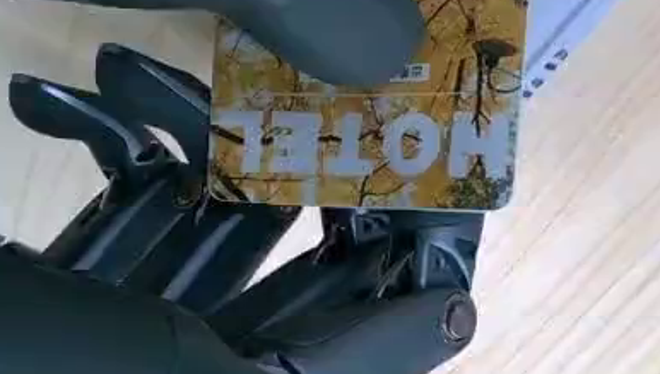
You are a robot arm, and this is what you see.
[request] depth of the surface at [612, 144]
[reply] 0.185 meters
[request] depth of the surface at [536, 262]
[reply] 0.208 meters
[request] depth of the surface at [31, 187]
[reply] 0.195 meters
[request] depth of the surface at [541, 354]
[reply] 0.229 meters
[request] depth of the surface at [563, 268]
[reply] 0.209 meters
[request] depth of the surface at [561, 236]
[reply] 0.203 meters
